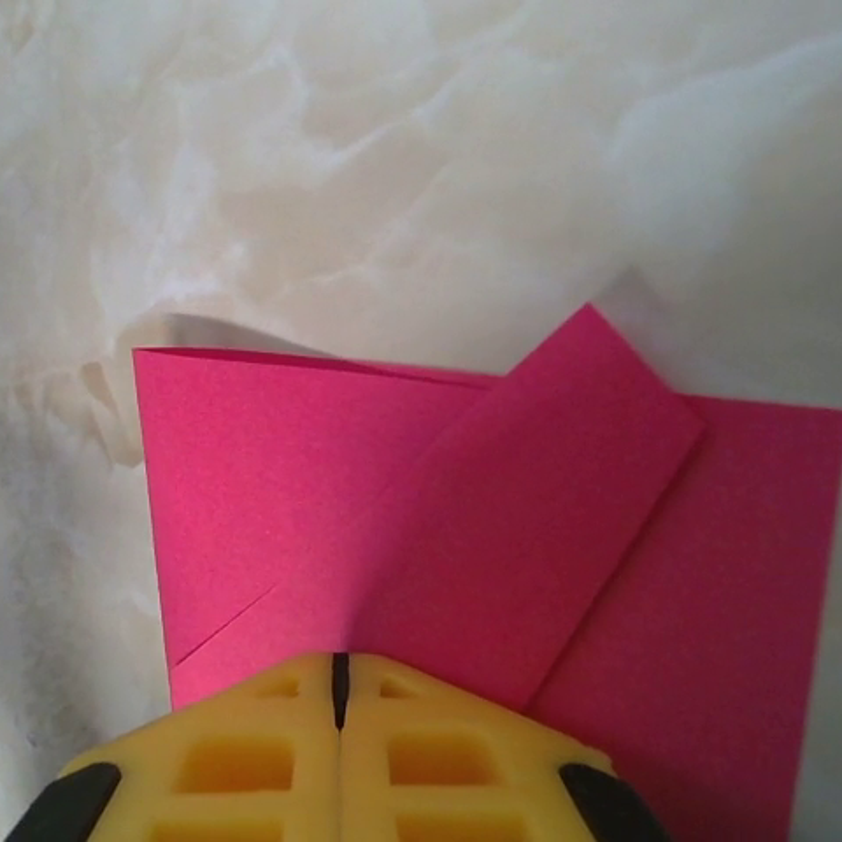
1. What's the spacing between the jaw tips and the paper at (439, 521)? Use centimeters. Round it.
3
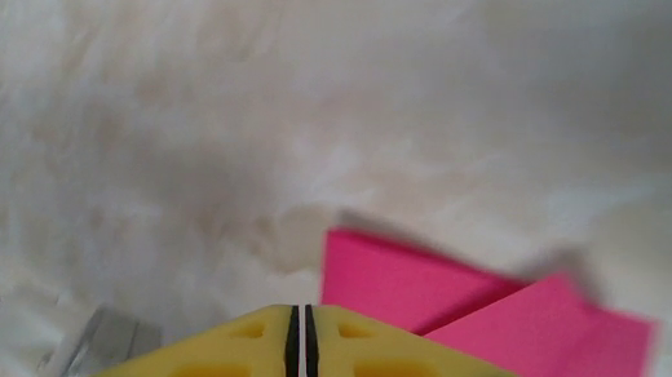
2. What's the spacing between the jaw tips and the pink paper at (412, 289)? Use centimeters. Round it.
7
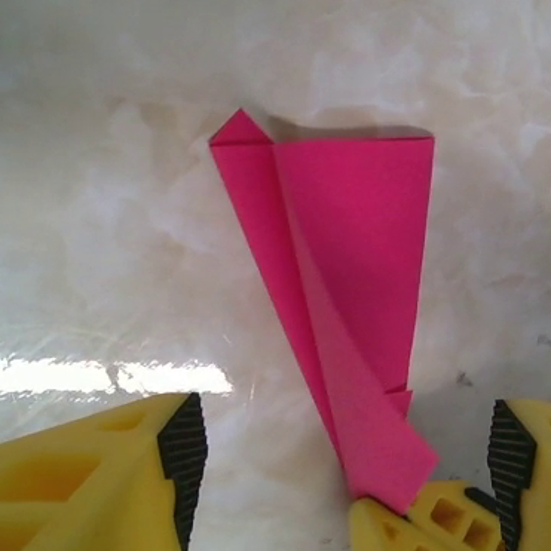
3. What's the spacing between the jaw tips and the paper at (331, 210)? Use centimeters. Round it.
10
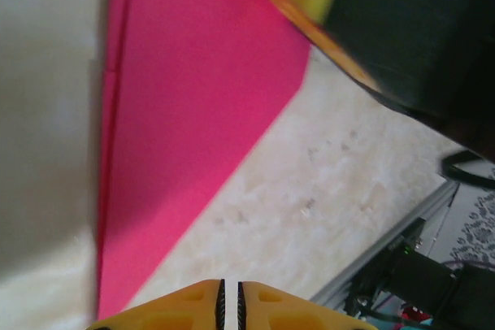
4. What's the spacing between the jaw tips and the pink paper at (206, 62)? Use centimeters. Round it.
7
